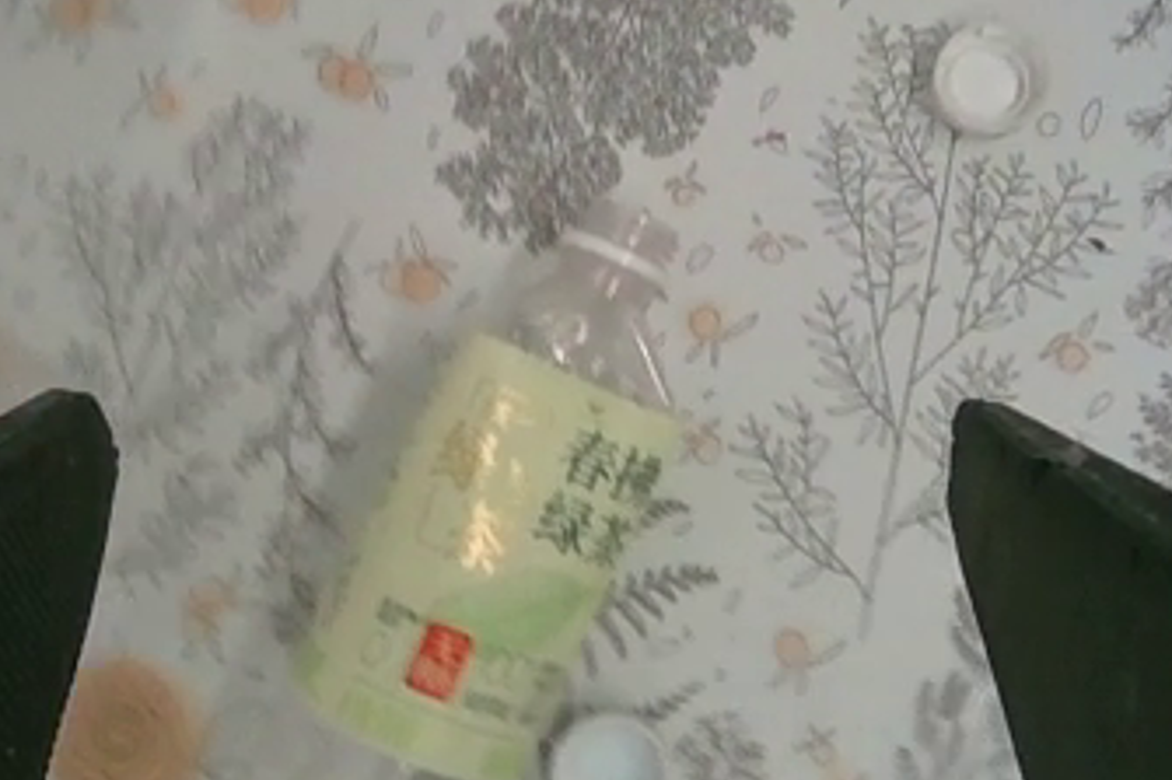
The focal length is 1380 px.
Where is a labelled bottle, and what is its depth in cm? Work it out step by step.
Location: (421, 701)
Opposite edges: (346, 572), (566, 688)
Apparent size = √((566 - 346)² + (688 - 572)²) = 249 px
Real size ≈ 6.1 cm
Depth = focal length · real size / apparent size = 1380 · 6.1 / 249 = 33.8 cm
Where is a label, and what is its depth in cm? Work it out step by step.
Location: (530, 473)
Opposite edges: (395, 757), (569, 375)
Apparent size = √((569 - 395)² + (757 - 375)²) = 420 px
Real size ≈ 9.7 cm
Depth = focal length · real size / apparent size = 1380 · 9.7 / 420 = 31.9 cm
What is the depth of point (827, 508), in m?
0.366
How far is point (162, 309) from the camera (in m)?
0.396
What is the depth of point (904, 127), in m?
0.375
